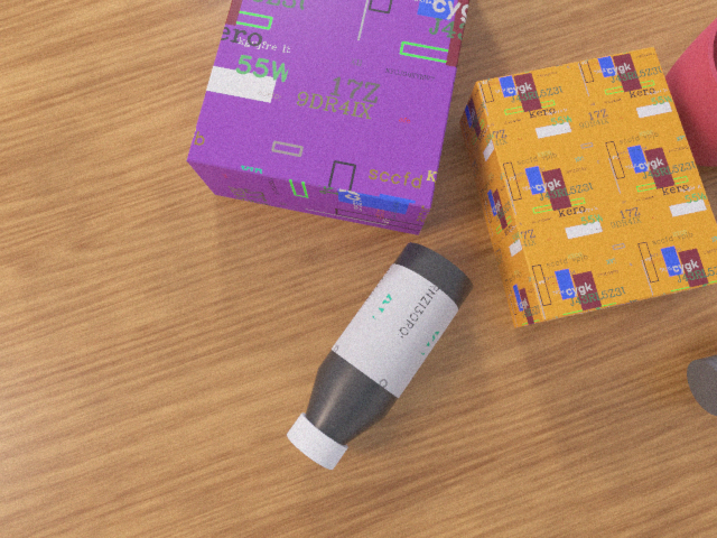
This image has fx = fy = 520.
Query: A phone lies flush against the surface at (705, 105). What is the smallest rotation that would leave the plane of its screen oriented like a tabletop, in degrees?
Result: 89
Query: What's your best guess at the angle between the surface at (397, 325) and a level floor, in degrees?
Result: 2
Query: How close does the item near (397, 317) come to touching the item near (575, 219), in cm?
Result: 2.4
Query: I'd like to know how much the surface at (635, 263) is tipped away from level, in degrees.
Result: 0
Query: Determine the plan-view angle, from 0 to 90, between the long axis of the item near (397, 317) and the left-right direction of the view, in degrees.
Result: 54
